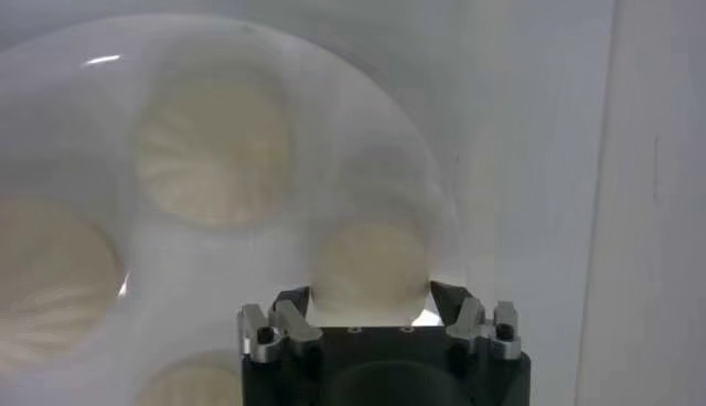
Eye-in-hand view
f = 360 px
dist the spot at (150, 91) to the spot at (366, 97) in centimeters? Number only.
11.6
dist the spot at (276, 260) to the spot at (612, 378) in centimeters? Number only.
33.8
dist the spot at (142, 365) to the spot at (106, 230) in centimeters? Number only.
8.1
